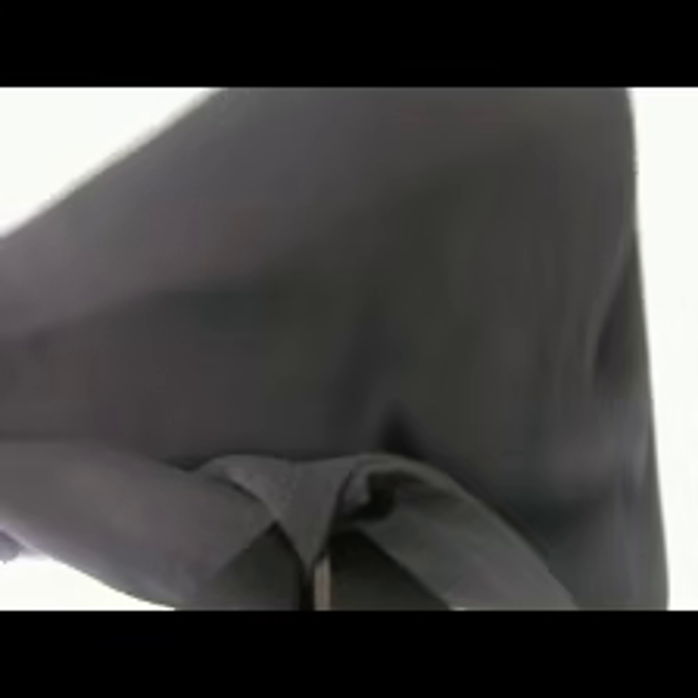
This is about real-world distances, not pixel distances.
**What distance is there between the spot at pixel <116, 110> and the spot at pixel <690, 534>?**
It's about 11.3 inches.

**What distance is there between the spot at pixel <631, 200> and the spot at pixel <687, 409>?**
It's about 2.4 inches.

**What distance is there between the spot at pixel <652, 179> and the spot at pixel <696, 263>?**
It's about 1.0 inches.

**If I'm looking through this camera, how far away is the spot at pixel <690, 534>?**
Depth: 8.3 inches.

